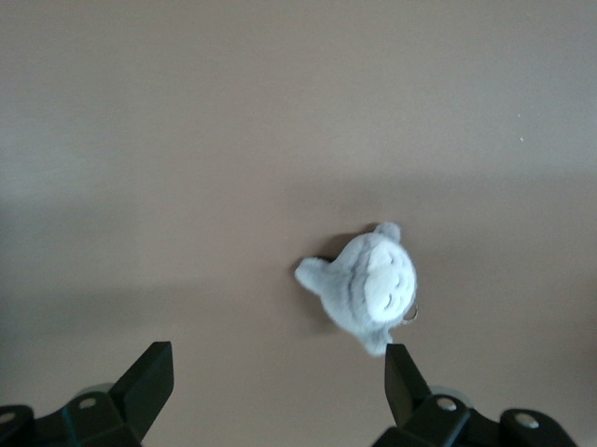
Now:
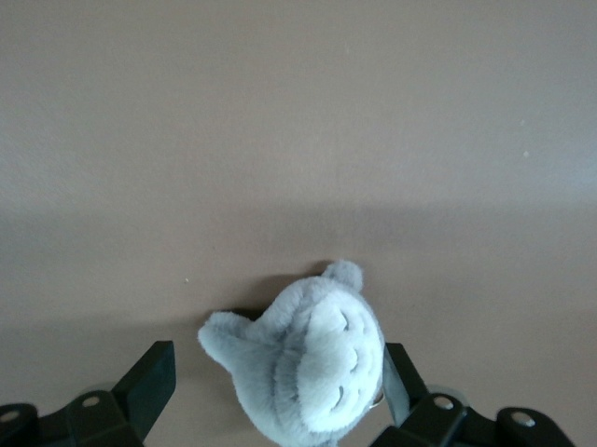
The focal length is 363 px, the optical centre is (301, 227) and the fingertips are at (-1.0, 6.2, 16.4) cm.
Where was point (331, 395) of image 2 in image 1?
[385, 299]
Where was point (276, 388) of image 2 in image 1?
[352, 296]
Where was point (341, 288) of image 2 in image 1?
[387, 239]
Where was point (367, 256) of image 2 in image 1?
[403, 218]
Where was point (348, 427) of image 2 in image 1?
[394, 321]
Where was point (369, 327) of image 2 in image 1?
[406, 262]
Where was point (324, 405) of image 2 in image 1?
[380, 305]
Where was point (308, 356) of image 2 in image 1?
[370, 278]
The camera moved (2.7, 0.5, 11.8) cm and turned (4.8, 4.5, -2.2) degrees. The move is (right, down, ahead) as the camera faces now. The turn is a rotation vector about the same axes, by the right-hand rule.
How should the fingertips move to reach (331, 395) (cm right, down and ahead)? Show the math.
Match in image 1: (385, 299)
Lens distortion: small
Corrected for the turn = (385, 299) rotated by (-4.8, -4.5, 2.2) degrees = (353, 333)
Disparity in y = 333 - 395 = -62 px
Pixels from centre = 333 - 227 = 106 px
Depth = (focal length * move down - pixels from centre * move ahead) / disparity = (363 * 0.5 - 106 * 11.8) / (-62) = (181.5 - 1250.8) / (-62) = -1069.3 / (-62) = 17.2 cm
Right of the camera = (x - centre x) * depth / focal length = (331 - 301) * 17.2 / 363 = 1.4 cm
Down from the camera = (y - centre y) * depth / focal length = (395 - 227) * 17.2 / 363 = 8.0 cm
Offset = (right, down, depth) - fingertips = (1.4, 8.0, 17.2) - (-1.0, 6.2, 16.4) = (2.4, 1.8, 0.8) cm
If I closed now, would that point be between the fingertips? no
